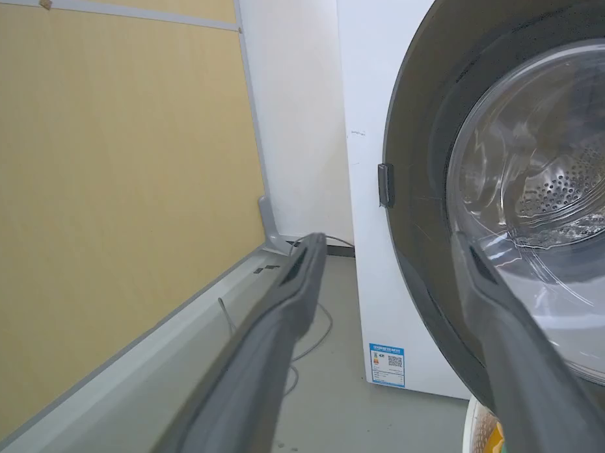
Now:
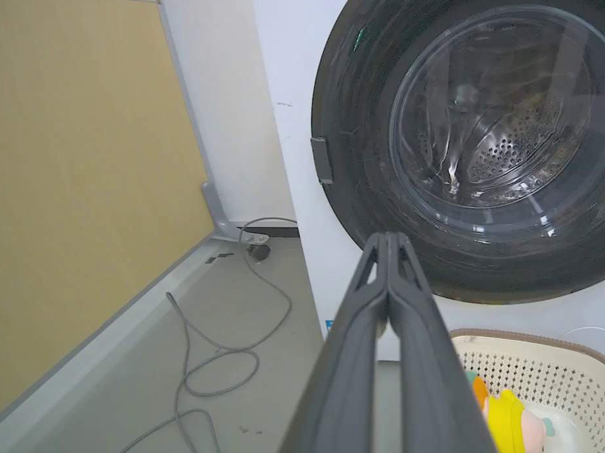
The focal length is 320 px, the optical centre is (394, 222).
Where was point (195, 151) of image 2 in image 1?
[256, 168]
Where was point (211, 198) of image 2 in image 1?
[265, 212]
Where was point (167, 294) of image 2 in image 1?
[218, 299]
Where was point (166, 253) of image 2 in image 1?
[221, 260]
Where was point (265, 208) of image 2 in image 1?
[313, 225]
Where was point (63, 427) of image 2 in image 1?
[113, 417]
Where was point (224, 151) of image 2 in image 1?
[281, 170]
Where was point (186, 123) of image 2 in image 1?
[250, 142]
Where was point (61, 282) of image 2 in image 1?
[129, 280]
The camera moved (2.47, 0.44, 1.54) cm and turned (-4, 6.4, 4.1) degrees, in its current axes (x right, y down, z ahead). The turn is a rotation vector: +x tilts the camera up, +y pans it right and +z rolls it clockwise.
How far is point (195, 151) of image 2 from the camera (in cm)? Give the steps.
Same point in image 1: (256, 168)
Lens distortion: small
With the camera's turn undone = (256, 168) rotated by (4, -6.4, -4.1) degrees = (204, 153)
Parallax in x = 204 - 195 = 9 px, too small to triangulate
Depth by eye ≈ 100.8 cm
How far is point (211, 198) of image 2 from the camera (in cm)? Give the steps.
Same point in image 1: (265, 212)
Lens distortion: small
With the camera's turn undone = (265, 212) rotated by (4, -6.4, -4.1) degrees = (219, 200)
Parallax in x = 219 - 211 = 8 px, too small to triangulate
Depth by eye ≈ 107.8 cm
